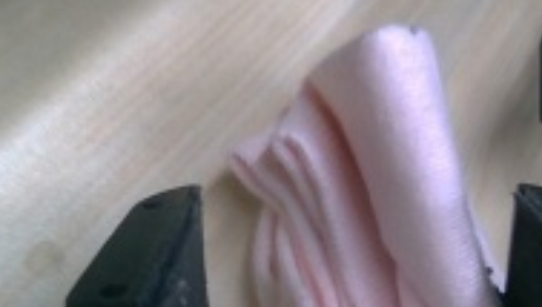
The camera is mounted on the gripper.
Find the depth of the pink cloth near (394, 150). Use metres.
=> Around 0.09 m.
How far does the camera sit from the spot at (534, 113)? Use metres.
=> Around 0.19 m.
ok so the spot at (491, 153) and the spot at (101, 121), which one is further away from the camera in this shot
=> The spot at (491, 153).
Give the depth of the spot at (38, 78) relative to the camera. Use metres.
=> Around 0.11 m.
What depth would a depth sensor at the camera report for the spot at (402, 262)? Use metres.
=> Around 0.10 m.
